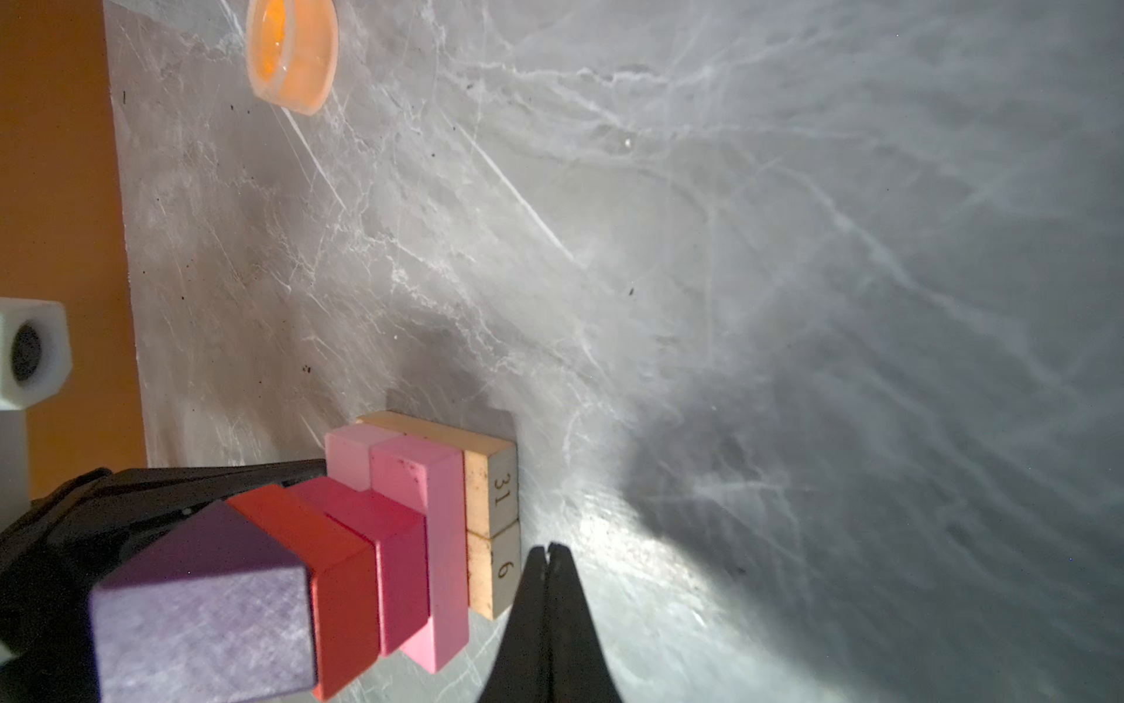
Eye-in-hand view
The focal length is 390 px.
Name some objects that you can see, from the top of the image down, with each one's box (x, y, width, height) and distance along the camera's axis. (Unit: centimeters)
- orange plastic cap: [246, 0, 92, 115]; 16.4 cm
- wooden number block: [358, 411, 161, 126]; 12.0 cm
- pink block: [371, 436, 98, 237]; 11.2 cm
- pink block: [289, 477, 141, 179]; 10.6 cm
- wooden number block: [227, 484, 153, 217]; 9.4 cm
- wooden number block: [467, 521, 55, 98]; 12.2 cm

